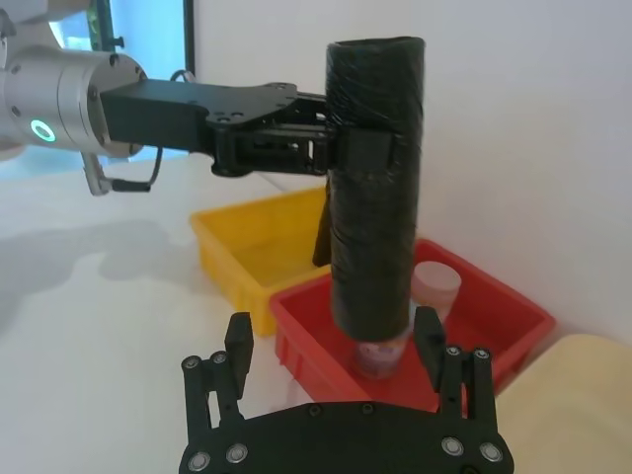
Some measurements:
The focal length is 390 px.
<question>How far away from the viewer does the point at (462, 313) sit? Report lengths in millimeters. Leave out the unit.</question>
<answer>462</answer>
<question>How far away from the viewer does the point at (276, 47) sit? Report lengths in millimeters. Leave out the unit.</question>
<answer>659</answer>
<question>How far away from the viewer does the point at (389, 118) sit? Report lengths in millimeters. Leave out the unit.</question>
<answer>162</answer>
<question>How far away from the viewer does the point at (188, 155) sit? Report lengths in millimeters. Leave out the unit.</question>
<answer>797</answer>
